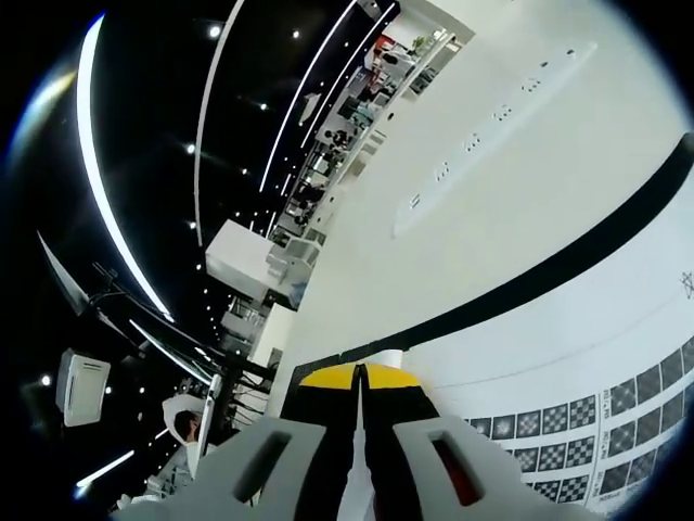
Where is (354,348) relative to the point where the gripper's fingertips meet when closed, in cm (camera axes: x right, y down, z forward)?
(-0.6, 1.1, 6.6)

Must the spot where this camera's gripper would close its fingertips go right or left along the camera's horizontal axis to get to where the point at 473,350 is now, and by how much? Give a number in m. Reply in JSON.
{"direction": "right", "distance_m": 0.039}

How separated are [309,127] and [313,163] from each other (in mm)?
1063

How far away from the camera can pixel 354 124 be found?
15.593 feet

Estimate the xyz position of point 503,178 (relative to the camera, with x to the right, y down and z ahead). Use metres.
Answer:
(0.089, -0.053, 0.110)

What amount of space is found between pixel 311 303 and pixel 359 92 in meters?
4.849

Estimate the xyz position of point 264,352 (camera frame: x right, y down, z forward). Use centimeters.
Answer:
(-74.6, 70.4, 165.6)

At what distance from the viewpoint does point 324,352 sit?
25.4 centimetres

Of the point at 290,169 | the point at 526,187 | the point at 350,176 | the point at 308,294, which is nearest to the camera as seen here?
the point at 526,187

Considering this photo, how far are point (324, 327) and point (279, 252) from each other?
355.4 centimetres

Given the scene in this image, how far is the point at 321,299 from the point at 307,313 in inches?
3.12

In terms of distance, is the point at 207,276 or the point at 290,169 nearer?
the point at 207,276

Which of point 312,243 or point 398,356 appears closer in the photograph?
point 398,356

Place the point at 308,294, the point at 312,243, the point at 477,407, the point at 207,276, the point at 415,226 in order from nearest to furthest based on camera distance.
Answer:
the point at 477,407, the point at 415,226, the point at 308,294, the point at 312,243, the point at 207,276

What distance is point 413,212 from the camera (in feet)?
0.702

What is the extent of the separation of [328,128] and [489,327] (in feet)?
19.362

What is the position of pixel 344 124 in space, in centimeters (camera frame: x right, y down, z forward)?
(-28.4, -339.1, 475.5)

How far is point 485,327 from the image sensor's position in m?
0.073

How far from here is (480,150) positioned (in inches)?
5.72

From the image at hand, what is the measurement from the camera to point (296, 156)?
5111 mm

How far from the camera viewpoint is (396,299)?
0.168 m

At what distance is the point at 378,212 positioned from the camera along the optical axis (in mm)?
325

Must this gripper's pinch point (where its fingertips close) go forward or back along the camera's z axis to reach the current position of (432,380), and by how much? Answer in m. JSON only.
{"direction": "back", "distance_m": 0.044}

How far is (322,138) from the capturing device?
4.958 m

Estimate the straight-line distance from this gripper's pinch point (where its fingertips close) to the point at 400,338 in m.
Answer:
0.032

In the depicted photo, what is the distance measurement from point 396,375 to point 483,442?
0.170 feet

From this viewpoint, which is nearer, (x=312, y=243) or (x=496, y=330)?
(x=496, y=330)
